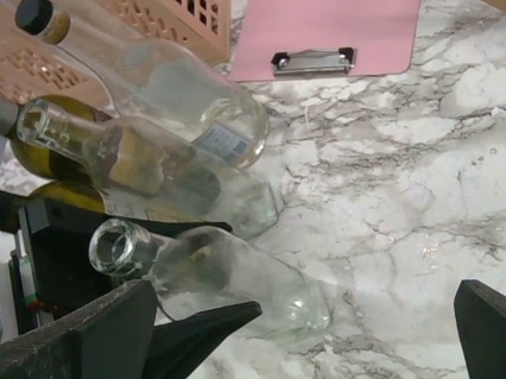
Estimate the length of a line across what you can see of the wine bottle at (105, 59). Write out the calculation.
Actual size ~ 25.2 cm
Edges: (15, 18), (267, 132)
Size in pixels = sqrt((267 - 15)**2 + (132 - 18)**2) = 277 px
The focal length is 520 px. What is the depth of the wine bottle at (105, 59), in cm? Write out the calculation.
Depth = focal length * actual size / size in pixels = 520 * 25.2 / 277 = 47.3 cm
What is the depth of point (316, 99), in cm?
54.3
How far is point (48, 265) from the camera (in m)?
0.278
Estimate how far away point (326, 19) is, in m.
0.556
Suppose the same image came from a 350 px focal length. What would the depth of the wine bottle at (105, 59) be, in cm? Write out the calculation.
Depth = focal length * actual size / size in pixels = 350 * 25.2 / 277 = 31.8 cm
